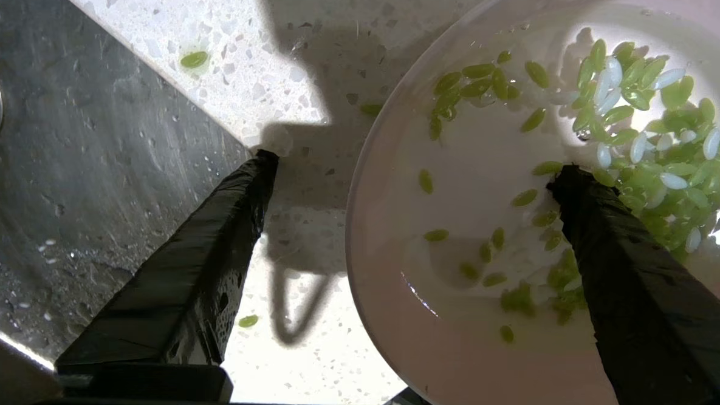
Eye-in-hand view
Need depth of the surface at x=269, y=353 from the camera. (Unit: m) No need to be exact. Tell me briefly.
Maybe 0.17 metres.

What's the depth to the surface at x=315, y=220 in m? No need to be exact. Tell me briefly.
Roughly 0.14 metres from the viewpoint.

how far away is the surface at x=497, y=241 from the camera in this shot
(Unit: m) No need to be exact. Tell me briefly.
Estimated at 0.14 metres.

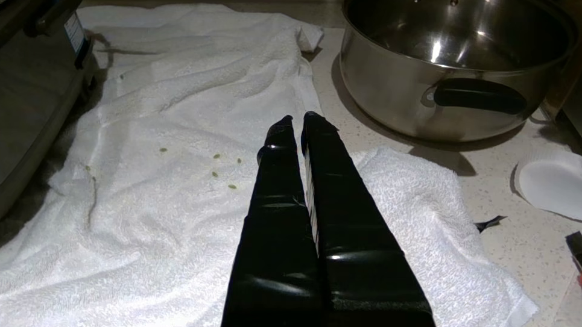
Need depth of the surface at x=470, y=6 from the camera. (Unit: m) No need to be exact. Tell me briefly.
Maybe 0.53 metres.

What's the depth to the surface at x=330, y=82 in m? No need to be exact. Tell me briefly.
Roughly 0.55 metres from the viewpoint.

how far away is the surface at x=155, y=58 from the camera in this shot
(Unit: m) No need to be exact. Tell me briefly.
Estimated at 0.54 metres.

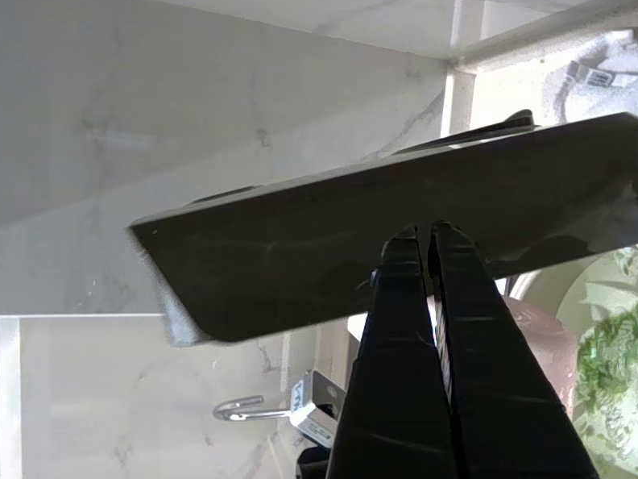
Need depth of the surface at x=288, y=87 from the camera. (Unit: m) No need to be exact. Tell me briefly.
Maybe 0.78 metres.

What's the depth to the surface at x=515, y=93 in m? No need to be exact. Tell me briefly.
Roughly 0.73 metres from the viewpoint.

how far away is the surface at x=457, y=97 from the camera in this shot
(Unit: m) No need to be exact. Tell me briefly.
Estimated at 0.83 metres.

